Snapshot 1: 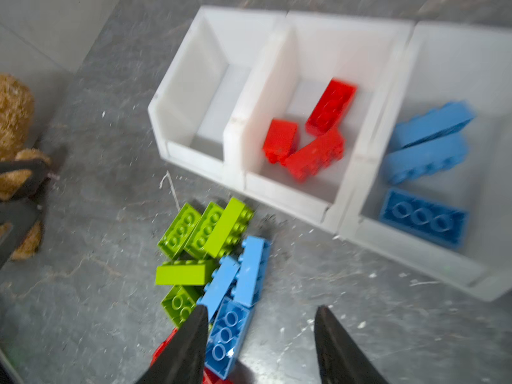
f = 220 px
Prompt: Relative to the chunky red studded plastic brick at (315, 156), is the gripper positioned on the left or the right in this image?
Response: Left.

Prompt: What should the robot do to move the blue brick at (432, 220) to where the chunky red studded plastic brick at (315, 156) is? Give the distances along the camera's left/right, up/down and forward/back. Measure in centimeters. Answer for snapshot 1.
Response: Left: 9.7cm, up: 5.9cm and forward: 3.5cm.

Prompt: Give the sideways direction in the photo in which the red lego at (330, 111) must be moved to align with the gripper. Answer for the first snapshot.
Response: Left.

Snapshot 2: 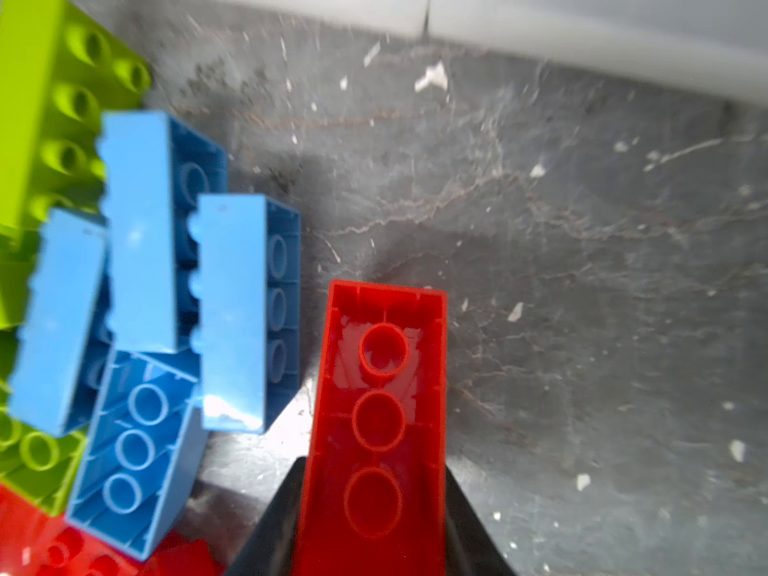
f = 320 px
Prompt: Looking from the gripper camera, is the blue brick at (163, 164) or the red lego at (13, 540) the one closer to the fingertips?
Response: The blue brick.

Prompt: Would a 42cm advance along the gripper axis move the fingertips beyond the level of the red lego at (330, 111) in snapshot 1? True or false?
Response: True.

